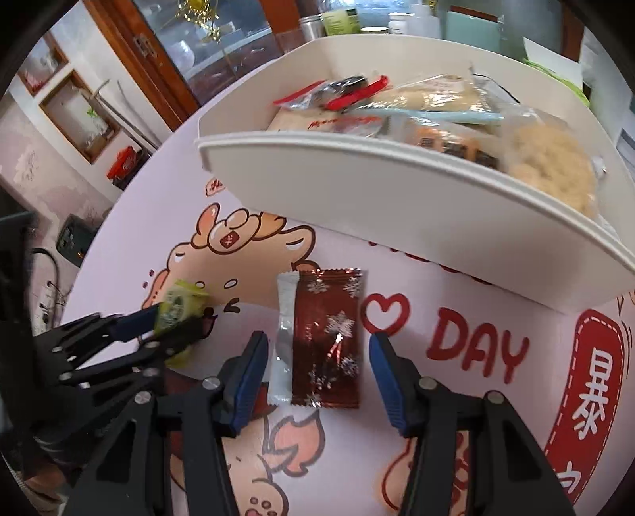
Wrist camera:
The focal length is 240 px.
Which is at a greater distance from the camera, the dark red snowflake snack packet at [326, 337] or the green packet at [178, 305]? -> Probably the green packet.
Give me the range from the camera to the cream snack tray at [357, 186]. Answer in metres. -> The camera is 0.106 m from the cream snack tray at [357, 186].
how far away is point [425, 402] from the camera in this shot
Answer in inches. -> Point [425, 402] sits about 2.7 in away.
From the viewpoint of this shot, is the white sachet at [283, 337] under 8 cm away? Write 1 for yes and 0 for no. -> 0
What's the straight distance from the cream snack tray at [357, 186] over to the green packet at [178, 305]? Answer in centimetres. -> Close to 14.4 cm.
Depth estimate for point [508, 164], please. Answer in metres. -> Roughly 0.088 m from the viewpoint.
